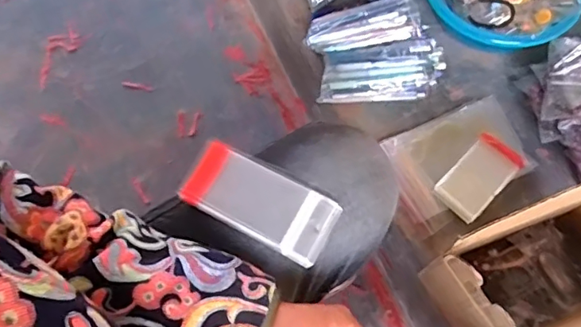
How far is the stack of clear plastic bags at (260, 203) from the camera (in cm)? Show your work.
Edges: (195, 165), (327, 239)
True size ≈ 11.9 cm
Size in the image = √((327 - 195)² + (239 - 165)²) = 151 px
Focal length ≈ 520 px
Distance from the camera = focal length × true size / size in the image = 520 × 11.9 / 151 = 41.0 cm
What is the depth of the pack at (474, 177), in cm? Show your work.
Edges: (508, 145), (450, 209)
True size ≈ 11.5 cm
Size in the image = √((508 - 450)² + (209 - 145)²) = 86 px
Distance from the camera = focal length × true size / size in the image = 520 × 11.5 / 86 = 69.5 cm
